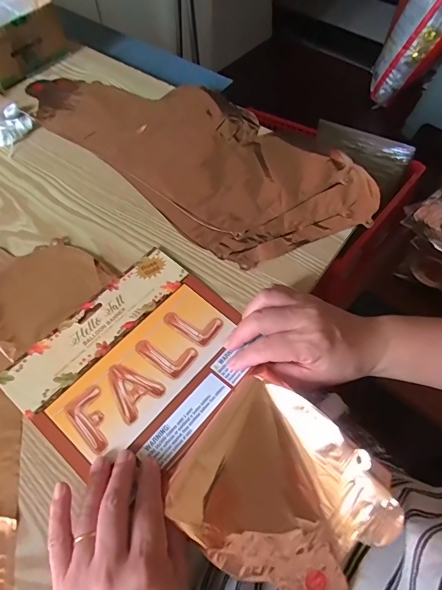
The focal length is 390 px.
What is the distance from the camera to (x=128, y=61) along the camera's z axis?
2.092 feet

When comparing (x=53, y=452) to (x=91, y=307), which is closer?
(x=53, y=452)

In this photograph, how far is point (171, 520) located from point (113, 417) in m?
0.095

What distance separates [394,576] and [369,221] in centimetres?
32.9

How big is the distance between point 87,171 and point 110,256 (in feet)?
0.460

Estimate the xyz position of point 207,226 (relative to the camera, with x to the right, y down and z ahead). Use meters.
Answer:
(-0.015, -0.076, 0.433)

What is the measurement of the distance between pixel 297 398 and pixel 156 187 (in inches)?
11.79

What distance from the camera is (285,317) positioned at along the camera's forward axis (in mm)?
316

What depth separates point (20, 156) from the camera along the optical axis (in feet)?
1.623

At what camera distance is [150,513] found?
260mm

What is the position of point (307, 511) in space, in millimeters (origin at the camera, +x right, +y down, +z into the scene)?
(64, 159, 287)

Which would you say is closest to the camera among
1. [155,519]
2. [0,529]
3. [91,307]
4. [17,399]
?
[155,519]

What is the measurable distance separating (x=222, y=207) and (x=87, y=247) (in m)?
0.155

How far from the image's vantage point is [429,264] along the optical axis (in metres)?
0.726

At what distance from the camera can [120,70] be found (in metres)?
0.588

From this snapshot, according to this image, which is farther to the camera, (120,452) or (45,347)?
(45,347)

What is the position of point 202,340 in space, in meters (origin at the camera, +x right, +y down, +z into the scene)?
(-0.017, 0.042, 0.362)

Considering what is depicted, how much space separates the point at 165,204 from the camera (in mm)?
450

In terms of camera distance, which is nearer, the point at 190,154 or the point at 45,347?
the point at 45,347

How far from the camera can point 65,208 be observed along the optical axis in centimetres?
44.9

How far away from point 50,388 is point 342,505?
0.253 metres

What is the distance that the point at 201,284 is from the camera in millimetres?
393

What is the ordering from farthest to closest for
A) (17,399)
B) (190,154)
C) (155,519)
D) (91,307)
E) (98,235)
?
1. (190,154)
2. (98,235)
3. (91,307)
4. (17,399)
5. (155,519)
